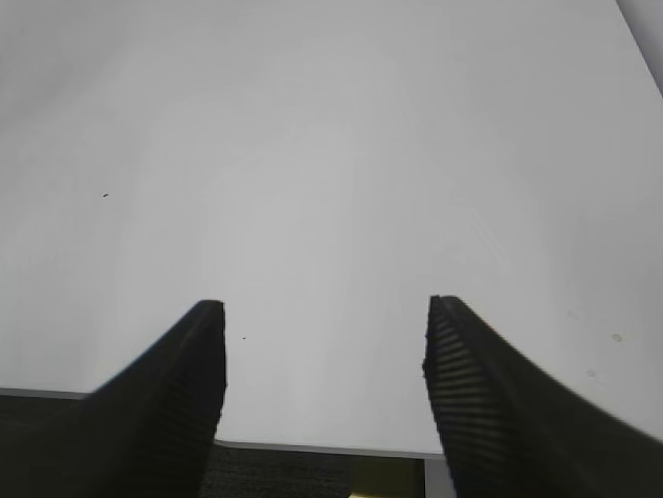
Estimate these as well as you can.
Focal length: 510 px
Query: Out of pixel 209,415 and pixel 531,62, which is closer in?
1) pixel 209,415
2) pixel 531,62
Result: 1) pixel 209,415
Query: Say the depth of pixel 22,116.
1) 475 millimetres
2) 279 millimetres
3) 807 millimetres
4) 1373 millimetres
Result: 1) 475 millimetres
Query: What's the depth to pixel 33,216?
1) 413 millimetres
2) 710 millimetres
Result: 1) 413 millimetres
